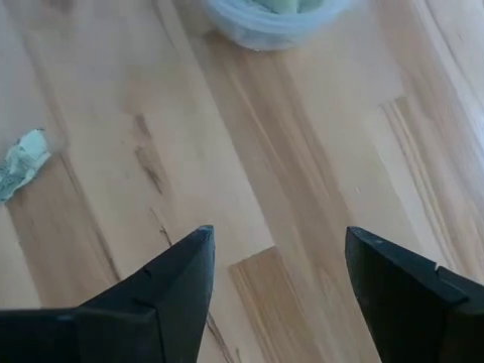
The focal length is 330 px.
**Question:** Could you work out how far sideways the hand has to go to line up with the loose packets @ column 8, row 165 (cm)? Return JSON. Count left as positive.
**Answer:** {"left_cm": 14}

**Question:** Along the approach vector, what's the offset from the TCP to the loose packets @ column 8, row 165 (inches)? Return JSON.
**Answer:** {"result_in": 3}

